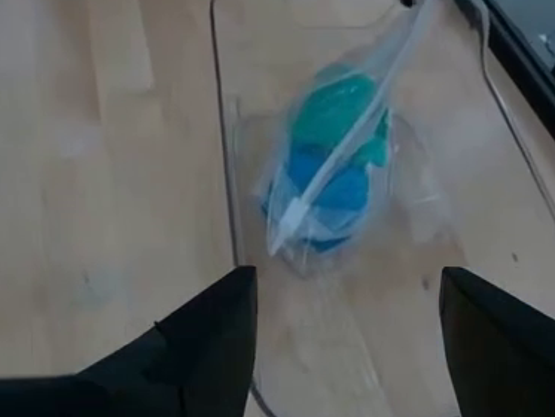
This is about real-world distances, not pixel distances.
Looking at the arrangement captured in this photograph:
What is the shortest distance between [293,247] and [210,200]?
0.07 m

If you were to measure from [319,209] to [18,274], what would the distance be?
0.603 feet

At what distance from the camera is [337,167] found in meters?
0.27

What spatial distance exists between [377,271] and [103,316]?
0.558 feet

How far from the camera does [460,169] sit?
1.193 ft

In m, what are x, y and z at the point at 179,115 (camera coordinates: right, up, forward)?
(-0.074, 0.070, 0.368)

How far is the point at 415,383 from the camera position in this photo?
0.28 meters

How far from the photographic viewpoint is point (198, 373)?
0.214 feet

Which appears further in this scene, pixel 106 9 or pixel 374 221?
pixel 106 9

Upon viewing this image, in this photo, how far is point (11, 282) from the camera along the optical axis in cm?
29.2

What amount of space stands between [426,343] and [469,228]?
0.306 feet

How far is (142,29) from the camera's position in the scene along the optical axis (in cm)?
41.4

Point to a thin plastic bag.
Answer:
(396, 51)

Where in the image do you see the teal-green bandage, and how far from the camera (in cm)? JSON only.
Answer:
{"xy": [337, 115], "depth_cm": 27.9}

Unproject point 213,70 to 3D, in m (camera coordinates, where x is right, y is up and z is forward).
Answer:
(-0.052, 0.112, 0.395)

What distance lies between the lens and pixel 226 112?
0.37 metres

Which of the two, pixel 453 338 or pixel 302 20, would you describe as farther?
pixel 302 20

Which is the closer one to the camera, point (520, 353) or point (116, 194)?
point (520, 353)

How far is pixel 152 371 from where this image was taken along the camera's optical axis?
0.06 m

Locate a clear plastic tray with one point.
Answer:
[235, 110]
